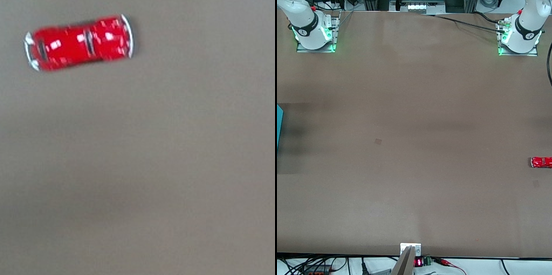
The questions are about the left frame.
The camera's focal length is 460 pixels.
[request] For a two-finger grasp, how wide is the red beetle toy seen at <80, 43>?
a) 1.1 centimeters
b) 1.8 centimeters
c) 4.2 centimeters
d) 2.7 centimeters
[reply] c)
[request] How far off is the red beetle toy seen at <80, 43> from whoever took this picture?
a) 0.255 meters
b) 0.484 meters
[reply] b)
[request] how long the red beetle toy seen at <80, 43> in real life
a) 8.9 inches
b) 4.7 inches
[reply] b)
